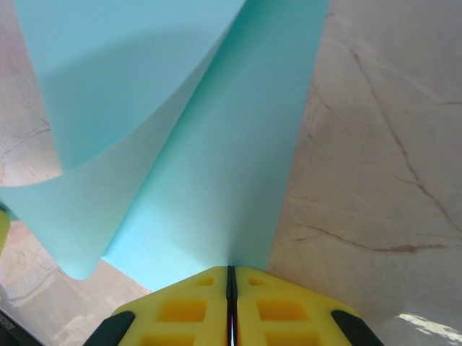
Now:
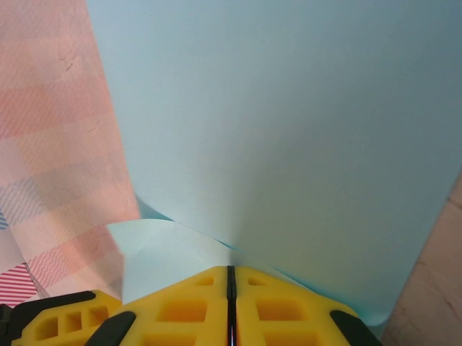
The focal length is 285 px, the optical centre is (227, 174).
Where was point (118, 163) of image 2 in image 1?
[12, 31]
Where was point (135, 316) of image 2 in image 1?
on the gripper
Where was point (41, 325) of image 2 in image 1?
out of view
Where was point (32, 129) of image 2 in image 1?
out of view
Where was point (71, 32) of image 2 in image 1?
out of view
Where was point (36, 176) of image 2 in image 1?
out of view
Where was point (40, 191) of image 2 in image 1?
out of view
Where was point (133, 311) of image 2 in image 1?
on the gripper
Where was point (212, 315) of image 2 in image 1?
on the gripper
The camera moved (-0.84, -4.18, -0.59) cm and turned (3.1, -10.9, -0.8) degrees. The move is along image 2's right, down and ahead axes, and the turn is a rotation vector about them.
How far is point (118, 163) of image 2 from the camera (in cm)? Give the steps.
Same point in image 1: (12, 31)
Lens distortion: small
Without the rotation = (12, 31) rotated by (-3.1, 10.9, 0.8) degrees = (93, 62)
Parallax in y = 62 − 163 = -101 px
Pixels from centre = 62 − 174 = -112 px
Depth = (focal length × move down − pixels from centre × move ahead) / parallax = (285 × (-4.18) − (-112) × (-0.59)) / (-101) = (-1191.3 − 66.08) / (-101) = -1257.38 / (-101) = 12.4 cm
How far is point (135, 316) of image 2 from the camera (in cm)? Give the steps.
Same point in image 1: it moves with the camera, so can't triangulate
Depth ≈ 6.1 cm
